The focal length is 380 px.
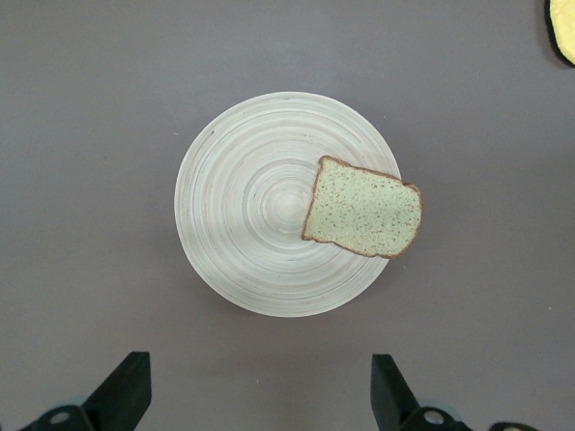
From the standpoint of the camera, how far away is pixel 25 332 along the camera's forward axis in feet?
1.81

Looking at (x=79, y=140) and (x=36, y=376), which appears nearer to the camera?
(x=79, y=140)

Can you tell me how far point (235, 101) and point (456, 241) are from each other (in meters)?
0.37

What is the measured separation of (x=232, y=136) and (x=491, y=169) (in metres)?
0.36

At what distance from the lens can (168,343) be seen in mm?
561

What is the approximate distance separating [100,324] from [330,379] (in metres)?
0.36

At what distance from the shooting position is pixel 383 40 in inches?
18.93

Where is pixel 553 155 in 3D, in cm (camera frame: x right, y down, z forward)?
(36.5, -8.3, 51.2)

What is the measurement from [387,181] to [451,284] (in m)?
0.20

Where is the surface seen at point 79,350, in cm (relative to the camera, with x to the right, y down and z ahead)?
(-31.5, 20.4, 55.9)

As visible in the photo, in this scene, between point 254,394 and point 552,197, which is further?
point 254,394

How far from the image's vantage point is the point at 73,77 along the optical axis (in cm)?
48.1

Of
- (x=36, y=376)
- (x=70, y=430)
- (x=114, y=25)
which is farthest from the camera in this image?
(x=36, y=376)

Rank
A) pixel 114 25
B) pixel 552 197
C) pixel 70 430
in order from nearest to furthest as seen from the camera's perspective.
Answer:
pixel 70 430, pixel 114 25, pixel 552 197

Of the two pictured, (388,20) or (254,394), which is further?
(254,394)

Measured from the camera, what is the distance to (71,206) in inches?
20.28

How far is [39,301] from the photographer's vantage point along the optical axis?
1.777 feet

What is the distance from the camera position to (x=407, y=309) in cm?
55.9

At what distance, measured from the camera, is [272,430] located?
1.952 feet

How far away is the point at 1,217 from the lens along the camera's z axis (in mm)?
515

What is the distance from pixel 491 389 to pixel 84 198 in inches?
26.76

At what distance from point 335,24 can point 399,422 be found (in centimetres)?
47.6

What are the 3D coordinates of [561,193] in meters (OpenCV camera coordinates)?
(0.385, -0.031, 0.523)
